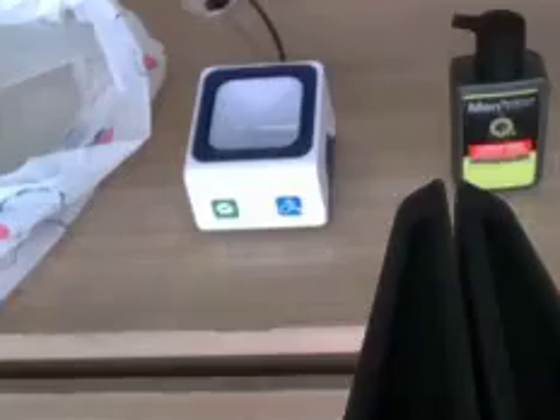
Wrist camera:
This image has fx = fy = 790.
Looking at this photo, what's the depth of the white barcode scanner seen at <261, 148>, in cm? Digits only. 52.4
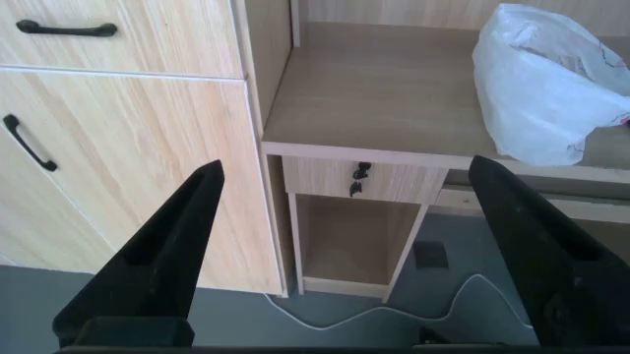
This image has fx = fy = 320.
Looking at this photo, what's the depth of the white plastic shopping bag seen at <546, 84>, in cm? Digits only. 40.8
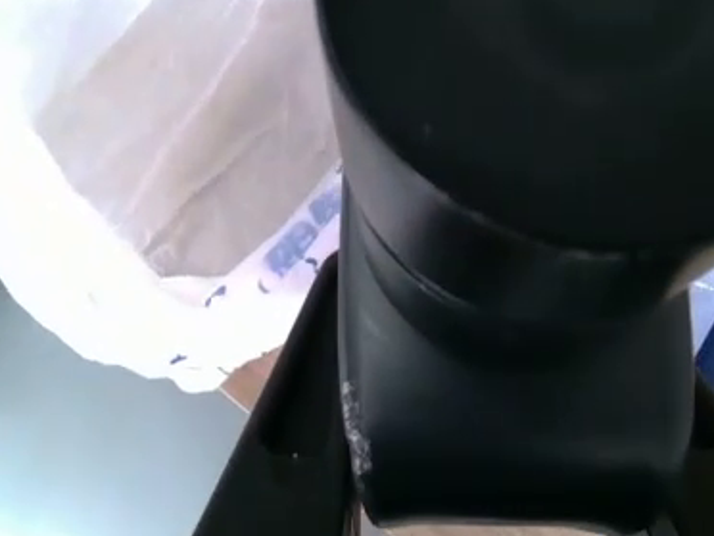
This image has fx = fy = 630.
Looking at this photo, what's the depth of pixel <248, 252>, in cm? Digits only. 39.4
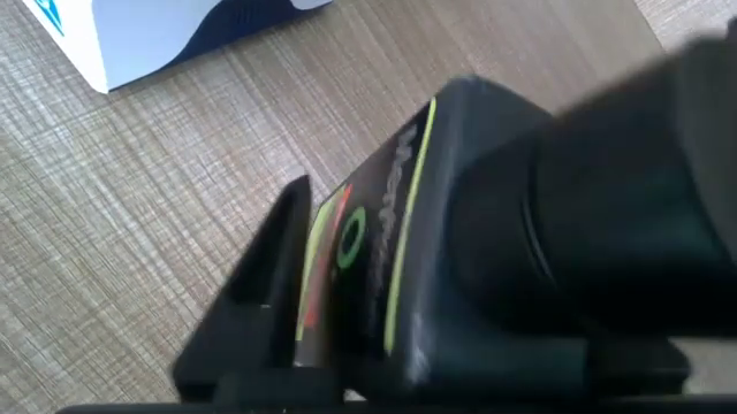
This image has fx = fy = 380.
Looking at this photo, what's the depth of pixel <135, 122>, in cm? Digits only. 13.5
